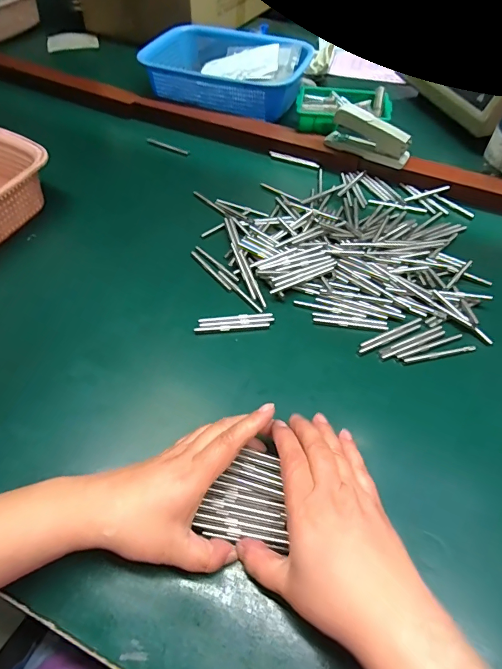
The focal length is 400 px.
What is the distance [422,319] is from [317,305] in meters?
0.114

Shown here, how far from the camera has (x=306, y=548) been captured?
24.7 centimetres

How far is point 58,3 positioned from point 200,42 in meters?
0.428

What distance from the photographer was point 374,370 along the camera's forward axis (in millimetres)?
404

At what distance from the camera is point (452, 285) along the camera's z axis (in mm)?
463

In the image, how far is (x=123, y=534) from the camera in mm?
260

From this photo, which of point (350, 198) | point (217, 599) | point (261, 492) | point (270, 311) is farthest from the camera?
point (350, 198)

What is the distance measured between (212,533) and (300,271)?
0.933 feet

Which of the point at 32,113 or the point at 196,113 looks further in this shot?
the point at 32,113

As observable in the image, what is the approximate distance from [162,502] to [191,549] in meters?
0.038

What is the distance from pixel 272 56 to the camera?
75.4 centimetres

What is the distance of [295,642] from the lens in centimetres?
26.6

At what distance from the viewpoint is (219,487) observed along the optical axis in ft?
1.027

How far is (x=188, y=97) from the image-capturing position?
0.725 m

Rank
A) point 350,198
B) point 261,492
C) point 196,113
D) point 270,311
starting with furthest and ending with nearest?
point 196,113
point 350,198
point 270,311
point 261,492

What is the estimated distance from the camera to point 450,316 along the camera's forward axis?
443 millimetres

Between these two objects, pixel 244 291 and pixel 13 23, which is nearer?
pixel 244 291

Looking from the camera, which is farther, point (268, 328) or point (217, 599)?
point (268, 328)

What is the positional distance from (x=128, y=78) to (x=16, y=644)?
3.526 ft

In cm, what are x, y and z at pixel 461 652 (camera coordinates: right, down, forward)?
(10.5, 15.9, 20.2)

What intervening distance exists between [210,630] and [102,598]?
0.076 m

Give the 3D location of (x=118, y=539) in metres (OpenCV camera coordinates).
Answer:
(-0.085, 0.132, 0.259)

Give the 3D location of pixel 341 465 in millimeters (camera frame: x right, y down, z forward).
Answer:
(66, 95, 293)
